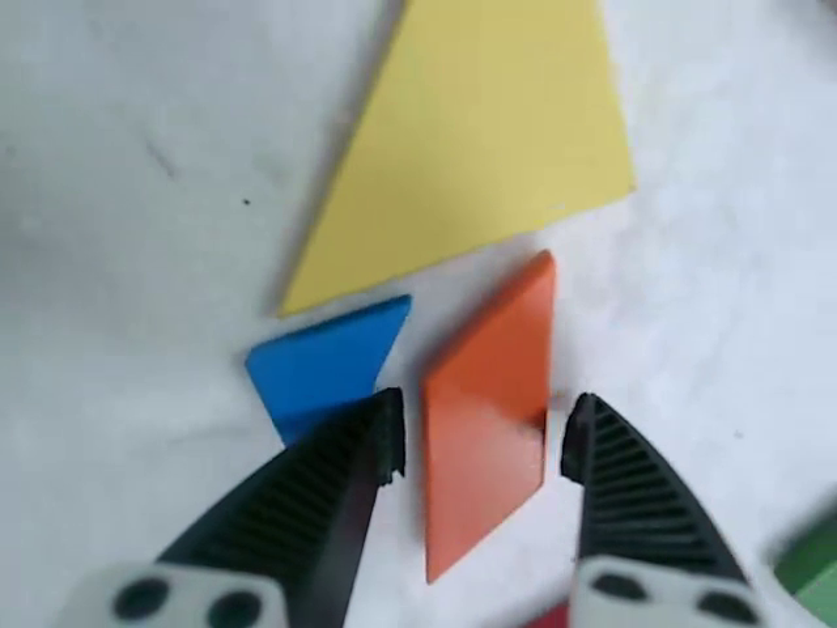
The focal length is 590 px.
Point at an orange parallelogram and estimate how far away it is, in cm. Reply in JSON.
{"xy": [496, 373], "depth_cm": 11.0}
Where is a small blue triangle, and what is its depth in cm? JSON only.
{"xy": [328, 365], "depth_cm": 11.2}
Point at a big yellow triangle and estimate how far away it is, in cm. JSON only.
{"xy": [484, 138], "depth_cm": 9.6}
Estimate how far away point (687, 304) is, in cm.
11.3
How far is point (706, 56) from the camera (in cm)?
9.8
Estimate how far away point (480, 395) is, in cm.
11.1
